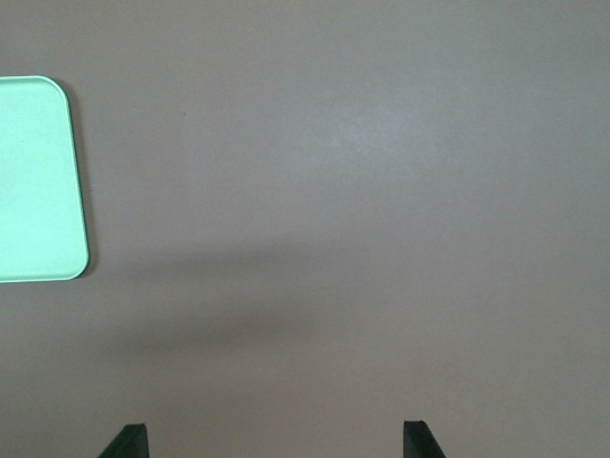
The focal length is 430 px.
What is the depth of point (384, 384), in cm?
62.9
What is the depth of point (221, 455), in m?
0.650
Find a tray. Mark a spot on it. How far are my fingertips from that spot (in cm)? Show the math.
Where the fingertips would meet: pixel (276, 428), depth ~ 16.4 cm
Tray: pixel (15, 229), depth ~ 58.7 cm
Forward = object depth - fingertip depth = 58.7 - 16.4 = 42.3 cm
Right of the fingertips ~ -38.6 cm
Down from the fingertips ~ -11.7 cm
Straight-line distance = sqrt(forward**2 + right**2 + down**2) = sqrt(42.3**2 + (-38.6)**2 + (-11.7)**2) = 58.4 cm
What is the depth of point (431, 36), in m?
0.545
